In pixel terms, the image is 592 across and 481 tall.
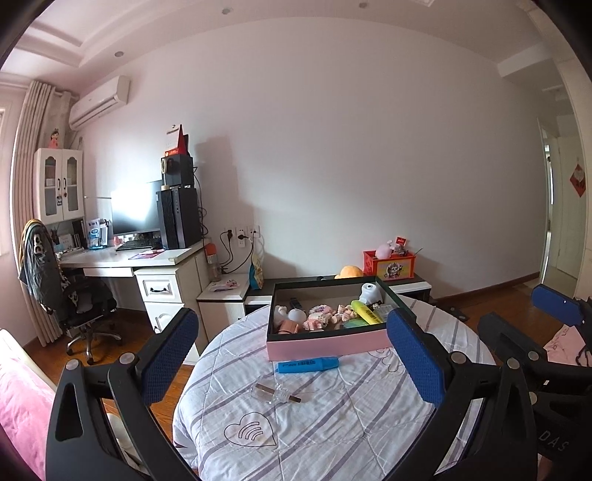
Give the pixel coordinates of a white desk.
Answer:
(128, 262)

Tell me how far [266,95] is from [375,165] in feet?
3.06

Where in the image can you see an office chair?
[63, 296]

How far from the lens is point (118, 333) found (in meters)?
1.45

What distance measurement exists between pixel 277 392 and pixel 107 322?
2101mm

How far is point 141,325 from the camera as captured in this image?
1629 millimetres

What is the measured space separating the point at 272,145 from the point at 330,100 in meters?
0.55

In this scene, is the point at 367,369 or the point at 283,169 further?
the point at 283,169

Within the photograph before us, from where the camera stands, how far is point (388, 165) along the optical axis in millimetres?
1475

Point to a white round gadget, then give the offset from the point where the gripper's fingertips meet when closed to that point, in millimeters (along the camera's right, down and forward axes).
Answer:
[370, 293], offset (191, 84, 381)

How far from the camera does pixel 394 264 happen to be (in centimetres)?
139.2

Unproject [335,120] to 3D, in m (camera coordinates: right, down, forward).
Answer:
(0.316, -0.865, 1.423)

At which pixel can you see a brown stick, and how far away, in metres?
(295, 399), 0.270 metres

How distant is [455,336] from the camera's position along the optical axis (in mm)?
345

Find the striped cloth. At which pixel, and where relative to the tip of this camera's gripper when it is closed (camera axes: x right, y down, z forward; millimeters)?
[333,414], offset (58, 197, 110)

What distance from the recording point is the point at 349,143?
1.45m

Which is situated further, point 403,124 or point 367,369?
point 403,124

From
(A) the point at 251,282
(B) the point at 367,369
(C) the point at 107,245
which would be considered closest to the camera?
(B) the point at 367,369

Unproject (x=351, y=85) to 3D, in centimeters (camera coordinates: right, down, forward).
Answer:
(45.6, -117.8, 136.1)

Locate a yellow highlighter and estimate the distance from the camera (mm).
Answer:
(366, 312), 419 mm

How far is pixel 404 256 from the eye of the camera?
1.41m

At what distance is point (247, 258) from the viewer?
1.58 meters

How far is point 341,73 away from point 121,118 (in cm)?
192.8
